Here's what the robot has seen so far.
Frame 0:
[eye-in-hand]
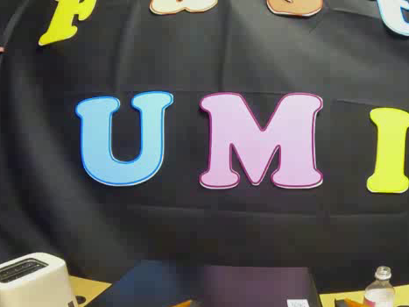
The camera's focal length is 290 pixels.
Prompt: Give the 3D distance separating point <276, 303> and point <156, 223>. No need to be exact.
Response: Estimated: 22 in.

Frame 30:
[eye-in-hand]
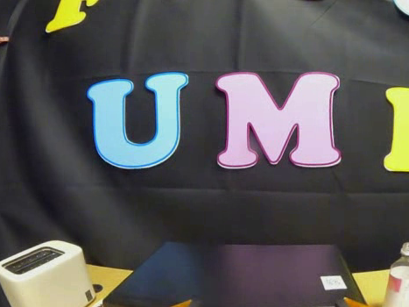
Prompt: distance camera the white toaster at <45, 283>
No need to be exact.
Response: Roughly 18 in from the viewpoint.

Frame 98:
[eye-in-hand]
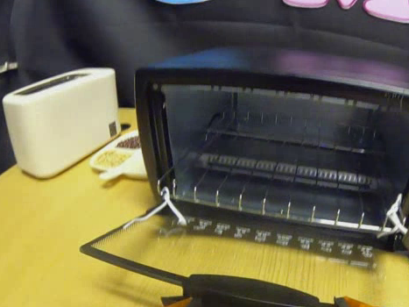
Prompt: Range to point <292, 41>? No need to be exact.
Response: Close to 26 in.

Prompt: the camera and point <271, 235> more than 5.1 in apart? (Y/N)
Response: Y

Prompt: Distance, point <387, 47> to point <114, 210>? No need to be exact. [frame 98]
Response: That's roughly 30 in.

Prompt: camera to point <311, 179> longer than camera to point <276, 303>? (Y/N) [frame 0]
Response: Y

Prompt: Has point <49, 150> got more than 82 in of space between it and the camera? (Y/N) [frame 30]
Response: N

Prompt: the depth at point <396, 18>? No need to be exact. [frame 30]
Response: Depth: 30 in.

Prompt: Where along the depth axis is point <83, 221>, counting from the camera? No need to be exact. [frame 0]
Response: 34 in, roughly.

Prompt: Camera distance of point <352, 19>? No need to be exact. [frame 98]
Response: It's roughly 23 in from the lens.

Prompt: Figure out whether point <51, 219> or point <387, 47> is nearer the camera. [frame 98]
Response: I'd say point <51, 219>.

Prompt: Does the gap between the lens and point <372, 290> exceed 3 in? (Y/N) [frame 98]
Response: Y

